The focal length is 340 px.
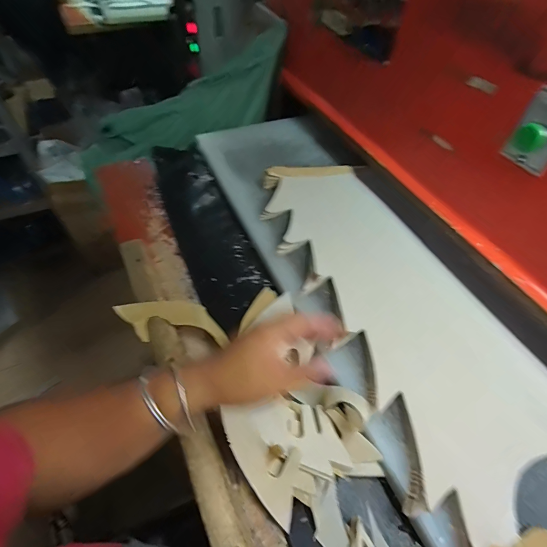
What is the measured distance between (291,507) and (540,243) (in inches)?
18.53

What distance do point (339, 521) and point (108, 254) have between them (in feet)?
5.78

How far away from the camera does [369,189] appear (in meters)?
0.75

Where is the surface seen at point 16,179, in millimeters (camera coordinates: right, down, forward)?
(-1125, -410, 1479)

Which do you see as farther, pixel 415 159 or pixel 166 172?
pixel 166 172

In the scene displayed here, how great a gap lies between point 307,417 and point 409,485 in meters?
0.14

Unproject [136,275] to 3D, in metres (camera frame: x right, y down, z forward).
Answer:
(-0.232, 0.003, 0.572)

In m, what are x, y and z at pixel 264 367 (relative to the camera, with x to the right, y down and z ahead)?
(-0.008, 0.083, 0.299)

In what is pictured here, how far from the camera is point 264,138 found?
0.86 metres

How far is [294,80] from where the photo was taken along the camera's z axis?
0.83 metres

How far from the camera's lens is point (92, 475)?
0.30m

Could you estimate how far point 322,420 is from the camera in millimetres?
460

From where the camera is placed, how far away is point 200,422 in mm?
418

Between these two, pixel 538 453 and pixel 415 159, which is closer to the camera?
pixel 538 453

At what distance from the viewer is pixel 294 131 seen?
0.85 meters

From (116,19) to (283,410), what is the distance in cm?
165.5

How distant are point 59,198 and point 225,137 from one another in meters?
1.04

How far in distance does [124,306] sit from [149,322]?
0.04 meters

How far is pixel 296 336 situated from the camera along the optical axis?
0.32 meters

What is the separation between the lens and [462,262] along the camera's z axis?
607 millimetres

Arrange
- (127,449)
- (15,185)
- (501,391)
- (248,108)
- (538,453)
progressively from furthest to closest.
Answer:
(15,185)
(248,108)
(501,391)
(538,453)
(127,449)

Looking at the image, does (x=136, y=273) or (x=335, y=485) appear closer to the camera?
(x=335, y=485)

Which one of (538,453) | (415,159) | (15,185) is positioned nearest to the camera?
(538,453)
